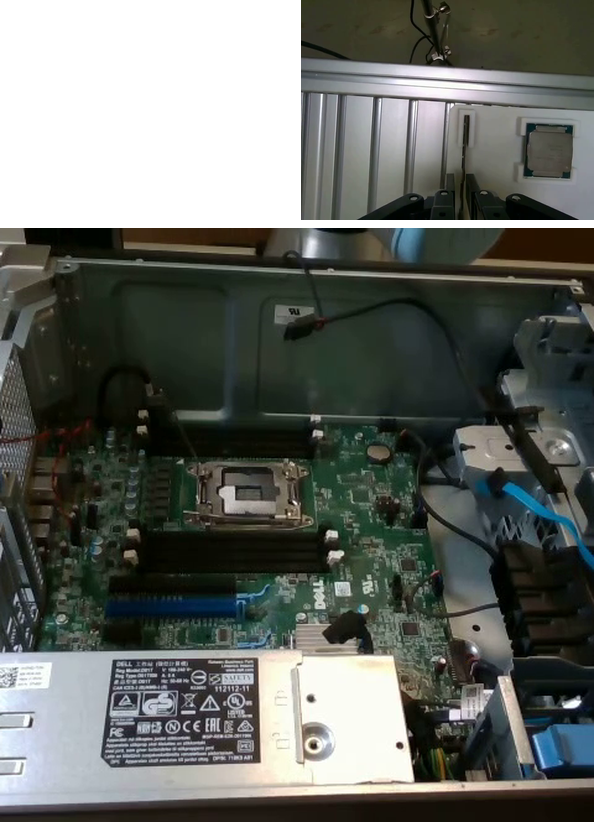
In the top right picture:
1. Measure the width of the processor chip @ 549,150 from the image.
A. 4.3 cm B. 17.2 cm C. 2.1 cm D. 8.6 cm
A. 4.3 cm
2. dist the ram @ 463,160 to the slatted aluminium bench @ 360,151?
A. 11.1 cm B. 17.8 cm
A. 11.1 cm
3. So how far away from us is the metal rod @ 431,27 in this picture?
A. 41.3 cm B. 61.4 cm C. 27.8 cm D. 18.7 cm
A. 41.3 cm
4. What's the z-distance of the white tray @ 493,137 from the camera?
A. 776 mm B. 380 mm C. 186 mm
C. 186 mm
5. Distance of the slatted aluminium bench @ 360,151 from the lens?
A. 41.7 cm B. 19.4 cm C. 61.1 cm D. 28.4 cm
B. 19.4 cm
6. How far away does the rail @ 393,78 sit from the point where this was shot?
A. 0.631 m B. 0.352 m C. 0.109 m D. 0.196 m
D. 0.196 m
